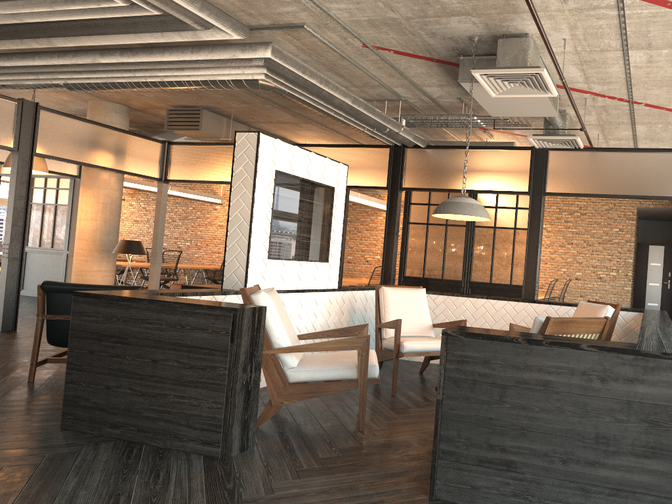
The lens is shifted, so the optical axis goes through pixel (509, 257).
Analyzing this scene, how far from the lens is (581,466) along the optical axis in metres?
2.49

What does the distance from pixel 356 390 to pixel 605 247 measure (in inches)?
296

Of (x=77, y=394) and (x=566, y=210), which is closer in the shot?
(x=77, y=394)

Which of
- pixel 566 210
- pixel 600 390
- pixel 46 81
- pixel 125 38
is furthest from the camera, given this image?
pixel 566 210

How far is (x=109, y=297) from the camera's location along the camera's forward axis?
127 inches

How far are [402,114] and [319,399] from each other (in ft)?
12.1

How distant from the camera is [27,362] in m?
4.91

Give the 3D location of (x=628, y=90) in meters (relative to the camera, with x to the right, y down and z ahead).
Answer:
(1.23, -1.74, 5.68)

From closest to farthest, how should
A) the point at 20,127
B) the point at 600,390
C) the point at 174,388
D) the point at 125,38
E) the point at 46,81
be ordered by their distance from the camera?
the point at 600,390 < the point at 174,388 < the point at 125,38 < the point at 46,81 < the point at 20,127

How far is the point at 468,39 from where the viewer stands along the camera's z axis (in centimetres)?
470

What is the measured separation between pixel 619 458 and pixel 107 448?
277 cm

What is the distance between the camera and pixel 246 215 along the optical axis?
173 inches

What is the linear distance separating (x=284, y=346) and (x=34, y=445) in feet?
4.41

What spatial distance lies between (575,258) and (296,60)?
7846 mm

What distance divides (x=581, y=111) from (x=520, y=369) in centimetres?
462

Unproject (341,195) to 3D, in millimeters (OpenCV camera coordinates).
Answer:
(-1720, -632, 5599)

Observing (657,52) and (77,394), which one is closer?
(77,394)

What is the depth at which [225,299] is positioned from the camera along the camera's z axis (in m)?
4.16

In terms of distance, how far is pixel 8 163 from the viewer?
672cm

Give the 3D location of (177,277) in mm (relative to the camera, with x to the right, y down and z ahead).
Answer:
(-6895, 425, 11352)

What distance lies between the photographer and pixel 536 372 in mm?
2560

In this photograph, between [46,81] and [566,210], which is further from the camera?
[566,210]

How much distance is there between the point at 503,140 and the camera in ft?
27.2
